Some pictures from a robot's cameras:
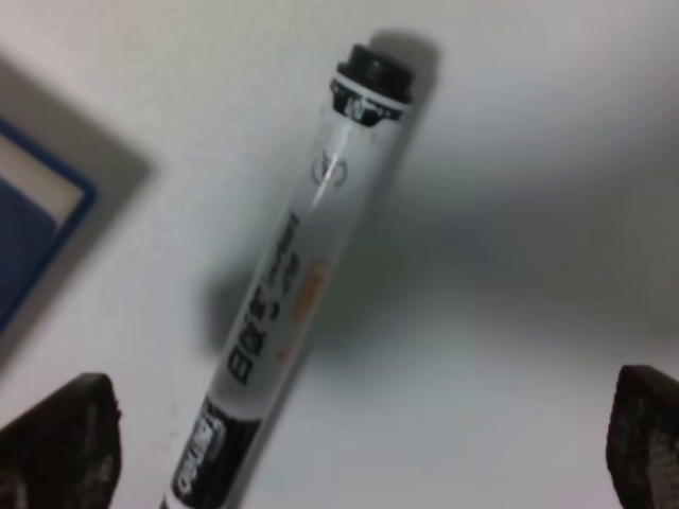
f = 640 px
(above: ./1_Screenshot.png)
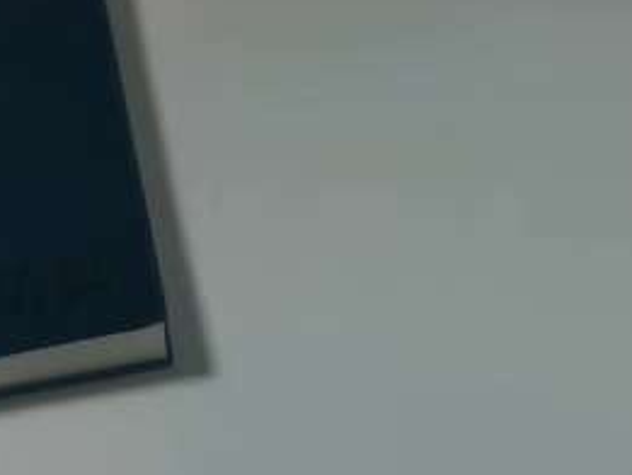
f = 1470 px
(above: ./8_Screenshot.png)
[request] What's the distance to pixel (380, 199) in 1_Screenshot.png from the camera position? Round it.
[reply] 14 cm
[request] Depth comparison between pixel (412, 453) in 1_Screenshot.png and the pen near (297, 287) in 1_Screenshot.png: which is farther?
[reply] Pixel (412, 453) in 1_Screenshot.png
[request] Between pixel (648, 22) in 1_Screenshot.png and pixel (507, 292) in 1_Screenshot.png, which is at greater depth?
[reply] Pixel (507, 292) in 1_Screenshot.png
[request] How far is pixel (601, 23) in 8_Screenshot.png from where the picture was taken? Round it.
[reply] 54 cm
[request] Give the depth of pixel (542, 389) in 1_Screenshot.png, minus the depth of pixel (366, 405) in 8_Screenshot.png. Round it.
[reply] -28 cm
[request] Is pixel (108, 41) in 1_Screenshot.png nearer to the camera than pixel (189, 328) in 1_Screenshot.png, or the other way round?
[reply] Pixel (108, 41) in 1_Screenshot.png
